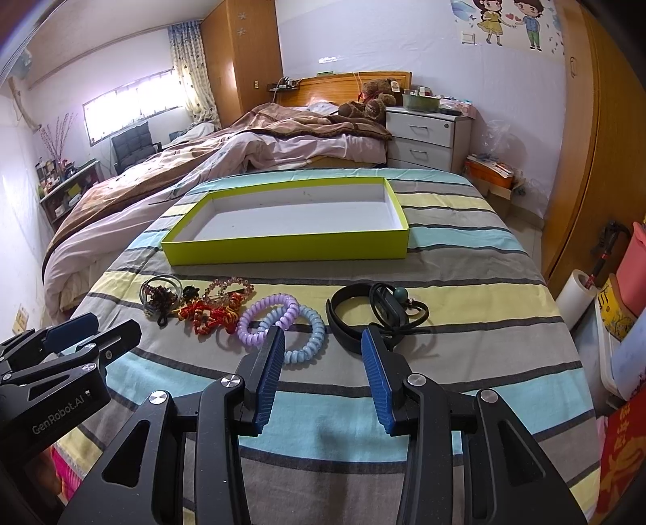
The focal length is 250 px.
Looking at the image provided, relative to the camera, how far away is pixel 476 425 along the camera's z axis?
0.058 metres

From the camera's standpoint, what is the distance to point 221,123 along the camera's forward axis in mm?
2332

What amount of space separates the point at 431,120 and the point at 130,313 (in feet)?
4.388

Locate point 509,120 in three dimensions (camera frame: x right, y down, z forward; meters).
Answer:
(1.130, -0.902, 0.951)

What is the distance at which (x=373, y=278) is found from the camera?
228 mm

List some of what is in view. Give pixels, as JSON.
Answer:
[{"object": "black band", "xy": [363, 311]}]

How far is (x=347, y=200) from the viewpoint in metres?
0.351

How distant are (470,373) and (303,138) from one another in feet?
3.685

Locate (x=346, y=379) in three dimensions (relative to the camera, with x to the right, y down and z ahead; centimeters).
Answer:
(1.7, 7.2, 15.4)

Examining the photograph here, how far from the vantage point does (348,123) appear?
1147 mm

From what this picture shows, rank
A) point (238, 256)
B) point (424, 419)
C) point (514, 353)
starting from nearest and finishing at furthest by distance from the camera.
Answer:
1. point (424, 419)
2. point (514, 353)
3. point (238, 256)

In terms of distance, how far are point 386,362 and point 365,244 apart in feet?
0.521

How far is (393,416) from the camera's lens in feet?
0.216

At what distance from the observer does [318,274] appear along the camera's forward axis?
239 millimetres

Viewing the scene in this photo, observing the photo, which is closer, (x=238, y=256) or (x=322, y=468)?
(x=322, y=468)

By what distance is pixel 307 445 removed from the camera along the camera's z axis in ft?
0.396

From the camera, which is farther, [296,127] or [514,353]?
[296,127]

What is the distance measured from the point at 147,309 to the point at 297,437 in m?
0.192
